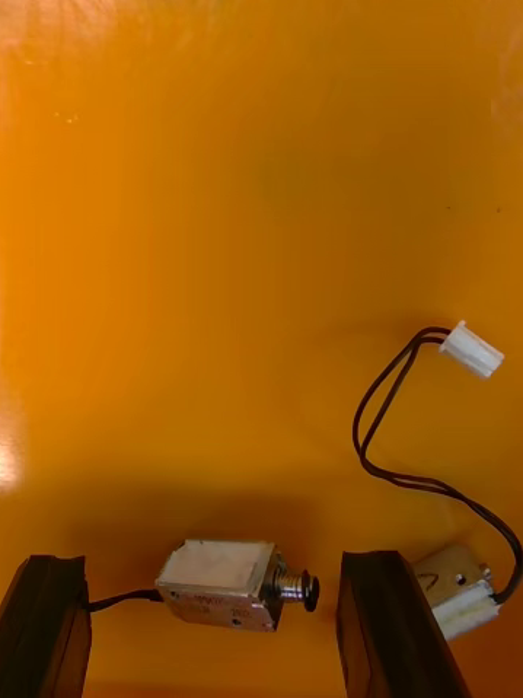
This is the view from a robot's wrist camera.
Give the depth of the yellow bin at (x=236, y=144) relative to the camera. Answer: The depth is 3.0in.
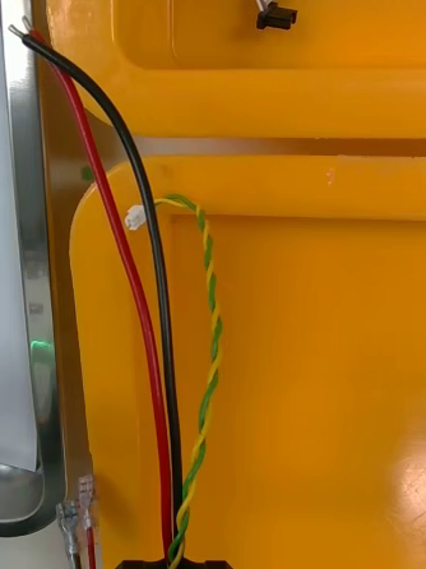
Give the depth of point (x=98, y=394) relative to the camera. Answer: The depth is 6.0in.
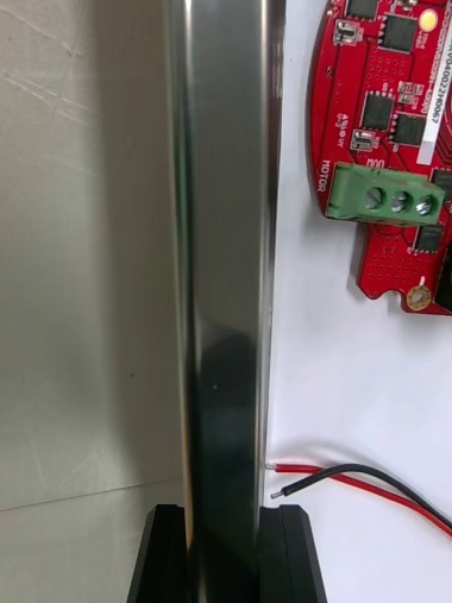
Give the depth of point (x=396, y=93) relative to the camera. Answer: The depth is 3.4in.
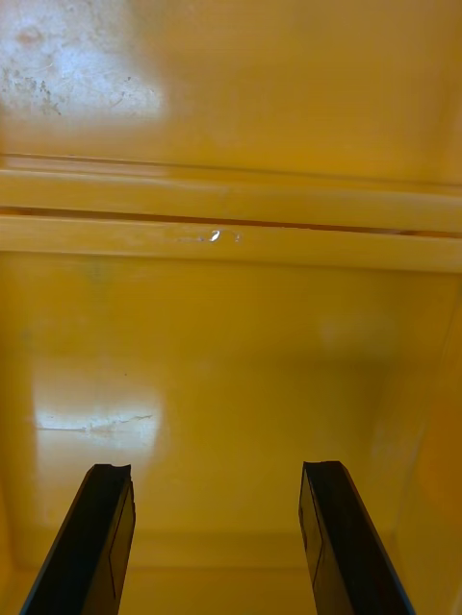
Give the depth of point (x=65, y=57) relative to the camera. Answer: The depth is 7.4in.
